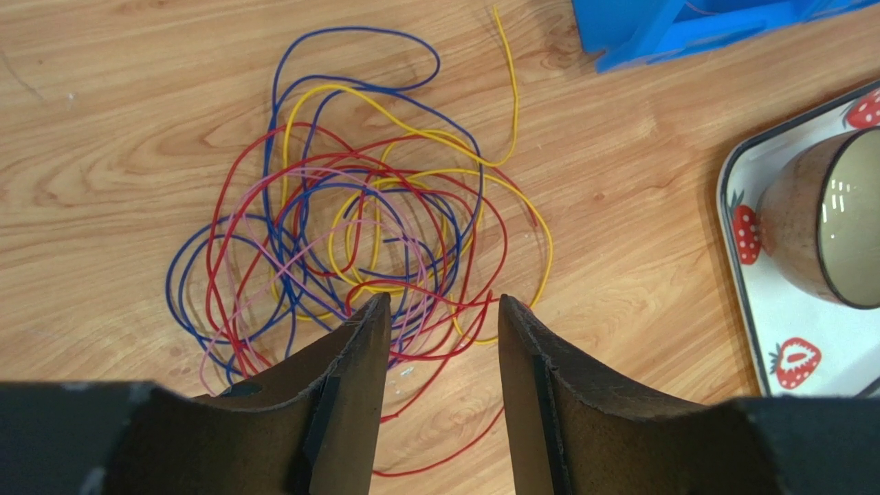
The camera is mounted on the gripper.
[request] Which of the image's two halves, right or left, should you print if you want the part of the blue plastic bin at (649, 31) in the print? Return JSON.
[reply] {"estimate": "right"}
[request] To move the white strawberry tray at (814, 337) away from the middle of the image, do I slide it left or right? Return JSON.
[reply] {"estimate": "right"}
